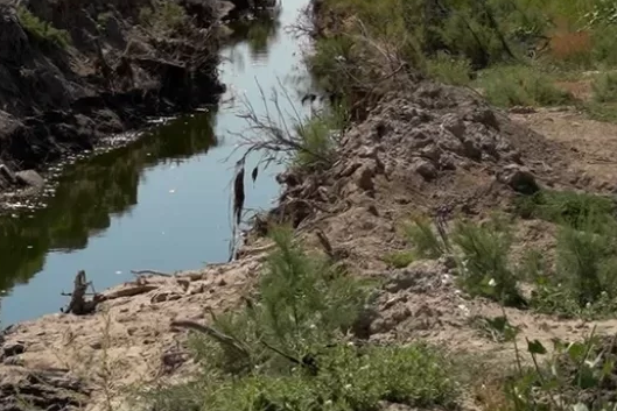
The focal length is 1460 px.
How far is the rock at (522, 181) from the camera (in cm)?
1248.4
